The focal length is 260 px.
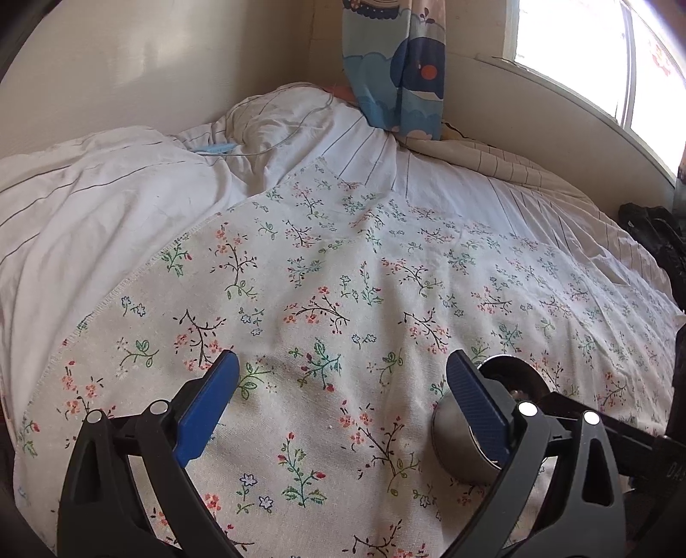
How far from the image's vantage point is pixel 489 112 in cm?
69.9

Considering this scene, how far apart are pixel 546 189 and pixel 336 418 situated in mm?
849

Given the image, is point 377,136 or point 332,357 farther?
point 377,136

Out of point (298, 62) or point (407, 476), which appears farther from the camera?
point (298, 62)

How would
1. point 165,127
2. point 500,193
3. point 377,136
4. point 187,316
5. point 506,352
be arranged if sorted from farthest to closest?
point 377,136 > point 500,193 > point 165,127 > point 506,352 > point 187,316

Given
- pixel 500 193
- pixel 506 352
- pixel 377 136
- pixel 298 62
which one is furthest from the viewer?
pixel 298 62

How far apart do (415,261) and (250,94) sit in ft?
2.389

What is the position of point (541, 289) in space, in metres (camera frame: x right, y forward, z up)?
(0.292, 0.304, -0.015)

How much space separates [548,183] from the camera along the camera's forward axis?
602mm

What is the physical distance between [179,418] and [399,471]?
0.149 metres

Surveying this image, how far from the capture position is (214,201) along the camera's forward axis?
28.4 cm

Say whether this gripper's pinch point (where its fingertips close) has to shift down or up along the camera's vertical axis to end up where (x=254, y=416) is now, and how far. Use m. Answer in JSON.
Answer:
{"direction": "down", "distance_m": 0.053}

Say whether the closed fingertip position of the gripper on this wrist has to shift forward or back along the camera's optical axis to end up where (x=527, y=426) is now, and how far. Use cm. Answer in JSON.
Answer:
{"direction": "back", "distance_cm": 7.5}

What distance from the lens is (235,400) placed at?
0.154 m

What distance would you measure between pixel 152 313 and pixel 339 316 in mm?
160

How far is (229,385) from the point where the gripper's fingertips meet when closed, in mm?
57

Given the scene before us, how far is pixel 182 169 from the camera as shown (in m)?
0.286

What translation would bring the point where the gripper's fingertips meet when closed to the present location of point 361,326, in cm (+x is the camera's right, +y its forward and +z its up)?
(2.0, 11.8, -1.0)

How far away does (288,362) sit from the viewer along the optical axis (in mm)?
185

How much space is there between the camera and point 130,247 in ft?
0.554

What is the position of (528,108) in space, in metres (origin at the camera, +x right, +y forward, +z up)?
(0.683, 0.624, 0.623)

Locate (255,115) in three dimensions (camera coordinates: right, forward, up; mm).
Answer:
(-199, 512, 385)

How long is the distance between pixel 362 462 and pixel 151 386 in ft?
0.517

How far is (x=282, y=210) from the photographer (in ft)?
1.162

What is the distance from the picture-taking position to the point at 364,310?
0.867 feet

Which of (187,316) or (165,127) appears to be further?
(165,127)

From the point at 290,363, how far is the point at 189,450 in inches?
4.86
